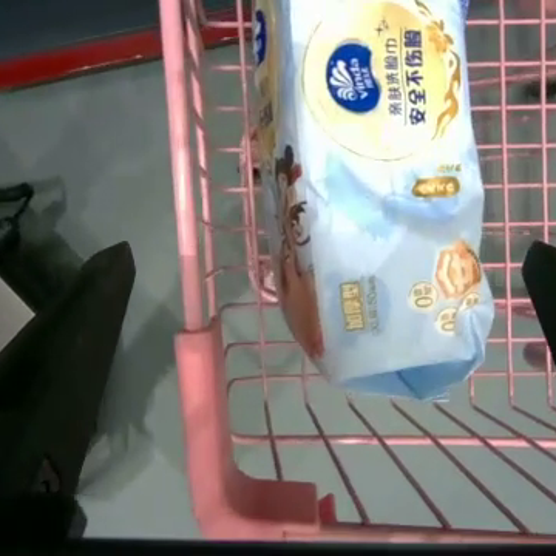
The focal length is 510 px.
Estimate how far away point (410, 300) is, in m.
0.190
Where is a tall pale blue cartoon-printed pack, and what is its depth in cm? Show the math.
Location: (366, 133)
Opposite edges: (267, 207), (482, 187)
Size in the image = sqrt((482 - 267)**2 + (207 - 187)**2) = 216 px
Actual size ~ 8.6 cm
Distance = focal length * actual size / size in the image = 510 * 8.6 / 216 = 20.3 cm
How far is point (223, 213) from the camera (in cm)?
89.7
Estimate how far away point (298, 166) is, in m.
0.193
